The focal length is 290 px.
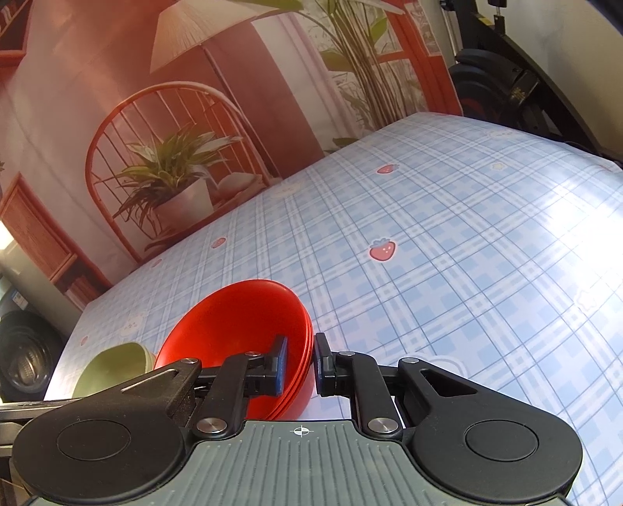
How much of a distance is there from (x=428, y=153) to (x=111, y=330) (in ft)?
1.887

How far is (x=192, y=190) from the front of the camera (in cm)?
61.3

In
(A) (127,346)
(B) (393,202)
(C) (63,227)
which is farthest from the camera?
(C) (63,227)

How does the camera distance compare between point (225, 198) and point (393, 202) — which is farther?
point (225, 198)

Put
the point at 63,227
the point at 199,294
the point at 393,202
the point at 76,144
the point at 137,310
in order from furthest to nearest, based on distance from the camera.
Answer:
the point at 63,227, the point at 76,144, the point at 137,310, the point at 199,294, the point at 393,202

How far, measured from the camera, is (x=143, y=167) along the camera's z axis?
0.556 meters

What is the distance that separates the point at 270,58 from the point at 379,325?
1.851 ft

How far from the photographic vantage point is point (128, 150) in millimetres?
525

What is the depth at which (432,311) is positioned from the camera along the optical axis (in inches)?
7.32

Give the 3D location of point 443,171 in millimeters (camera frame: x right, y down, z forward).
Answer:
(171, -117, 298)

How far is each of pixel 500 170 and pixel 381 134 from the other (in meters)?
0.273

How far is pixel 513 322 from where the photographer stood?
0.146 m

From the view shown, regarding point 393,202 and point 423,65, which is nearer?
point 393,202

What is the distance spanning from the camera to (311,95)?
54.5 cm

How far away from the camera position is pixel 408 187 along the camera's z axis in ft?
1.015

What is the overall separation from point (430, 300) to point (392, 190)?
170mm

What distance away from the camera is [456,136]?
343mm

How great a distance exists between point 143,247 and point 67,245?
23.8cm

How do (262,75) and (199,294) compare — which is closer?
(199,294)

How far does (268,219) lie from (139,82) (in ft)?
1.419

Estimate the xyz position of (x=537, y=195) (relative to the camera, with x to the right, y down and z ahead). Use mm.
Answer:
(228, -72, 200)

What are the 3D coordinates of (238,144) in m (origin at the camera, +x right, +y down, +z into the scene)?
(-0.130, -0.275, 0.582)

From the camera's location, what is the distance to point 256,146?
0.594 meters
